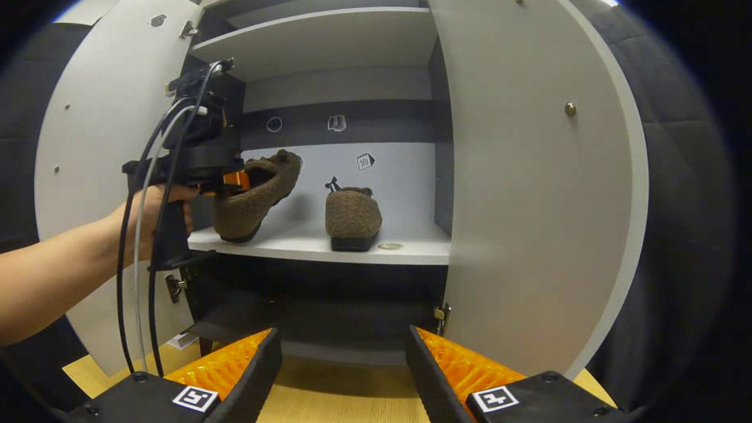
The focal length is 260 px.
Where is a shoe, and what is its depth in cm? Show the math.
Location: (353, 210)
Opposite edges: (325, 219), (382, 219)
Size in pixels = 382 - 325 = 57 px
True size ~ 8.0 cm
Distance from the camera = focal length * true size / size in pixels = 260 * 8.0 / 57 = 36.5 cm
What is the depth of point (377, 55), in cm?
45.8
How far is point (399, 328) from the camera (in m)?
0.430
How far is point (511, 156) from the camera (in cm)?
16.5
